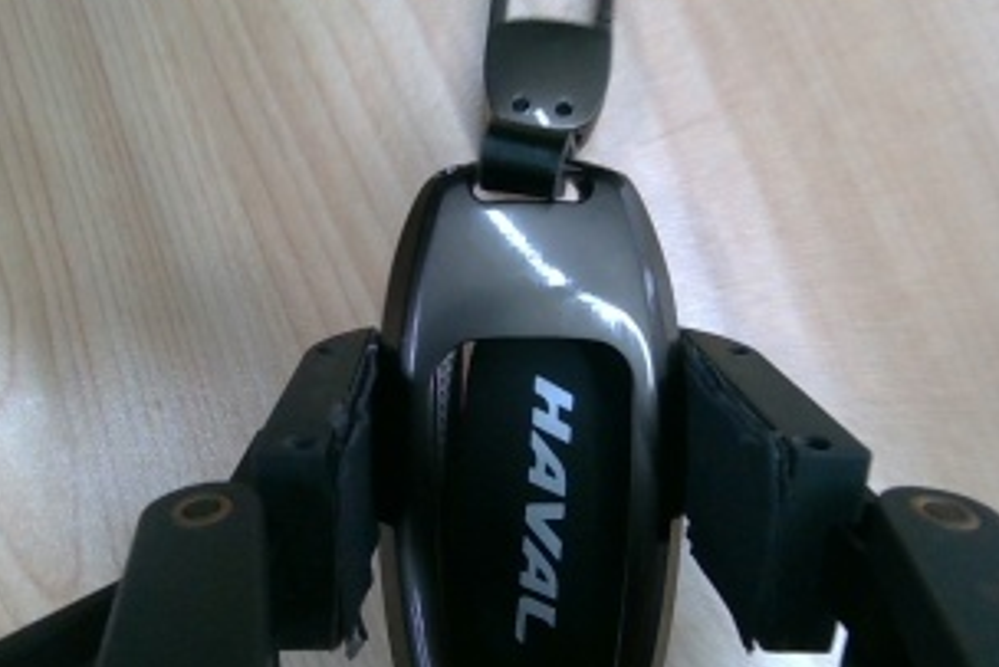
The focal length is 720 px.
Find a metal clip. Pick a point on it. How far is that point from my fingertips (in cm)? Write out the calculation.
Where the fingertips would meet: at (522, 386), depth ≈ 11.2 cm
Metal clip: at (547, 57), depth ≈ 11.8 cm
Ahead = object depth − fingertip depth = 11.8 − 11.2 = 0.6 cm
Right of the fingertips ≈ 0.5 cm
Down from the fingertips ≈ -5.4 cm
Total distance = √(ahead² + right² + down²) = √(0.6² + 0.5² + (-5.4)²) = 5.5 cm
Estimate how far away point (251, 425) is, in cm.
12.6
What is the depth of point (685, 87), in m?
0.126
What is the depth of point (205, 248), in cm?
12.8
